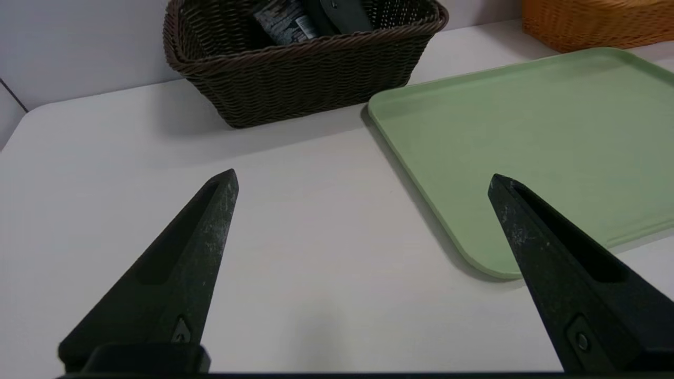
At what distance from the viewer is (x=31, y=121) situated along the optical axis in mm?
440

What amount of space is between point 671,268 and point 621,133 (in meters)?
0.17

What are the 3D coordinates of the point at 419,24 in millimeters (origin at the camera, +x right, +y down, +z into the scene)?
(86, -172, 346)

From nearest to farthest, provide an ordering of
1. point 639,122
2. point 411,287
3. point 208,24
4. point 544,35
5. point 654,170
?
point 411,287
point 654,170
point 639,122
point 208,24
point 544,35

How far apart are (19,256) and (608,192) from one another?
525mm

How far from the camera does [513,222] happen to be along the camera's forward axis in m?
0.11

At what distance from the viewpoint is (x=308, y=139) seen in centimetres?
38.4

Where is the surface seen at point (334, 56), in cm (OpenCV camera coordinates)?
(-0.2, -13.7, 34.3)

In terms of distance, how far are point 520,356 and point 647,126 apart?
31.7cm

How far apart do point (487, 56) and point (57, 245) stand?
22.47 inches

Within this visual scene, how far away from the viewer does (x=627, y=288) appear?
2.85 inches

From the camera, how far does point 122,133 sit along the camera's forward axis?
410 millimetres

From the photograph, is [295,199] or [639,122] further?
[639,122]

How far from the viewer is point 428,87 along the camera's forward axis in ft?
1.41

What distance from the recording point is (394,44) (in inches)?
13.90

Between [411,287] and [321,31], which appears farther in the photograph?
[321,31]

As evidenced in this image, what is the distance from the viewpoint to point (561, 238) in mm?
90

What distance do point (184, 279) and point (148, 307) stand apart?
0.036 ft

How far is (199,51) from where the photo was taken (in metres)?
0.43

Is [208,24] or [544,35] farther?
[544,35]

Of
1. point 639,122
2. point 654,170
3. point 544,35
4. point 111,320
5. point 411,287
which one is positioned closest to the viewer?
point 111,320

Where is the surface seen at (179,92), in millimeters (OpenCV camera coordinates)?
(-219, -139, 471)

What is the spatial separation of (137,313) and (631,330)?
9.4 cm
